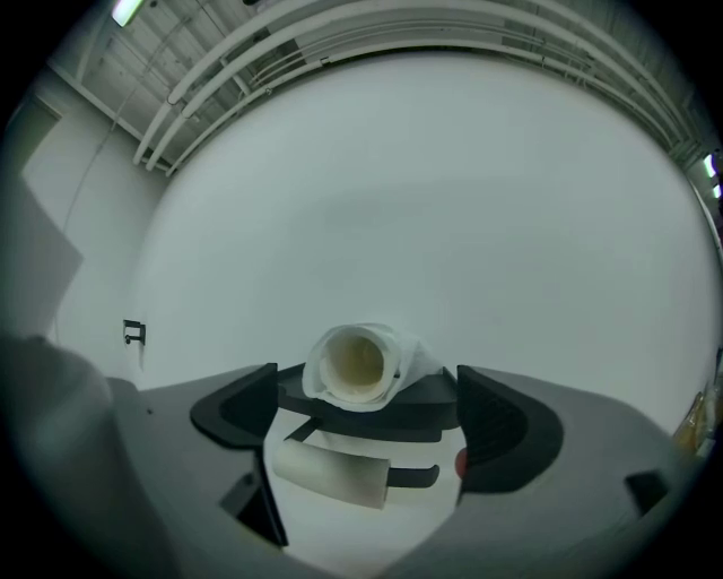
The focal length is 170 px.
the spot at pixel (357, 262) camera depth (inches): 9.2
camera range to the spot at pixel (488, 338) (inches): 6.6
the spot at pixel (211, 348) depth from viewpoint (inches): 10.8
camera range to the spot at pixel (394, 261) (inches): 8.6
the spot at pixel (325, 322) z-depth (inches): 8.8
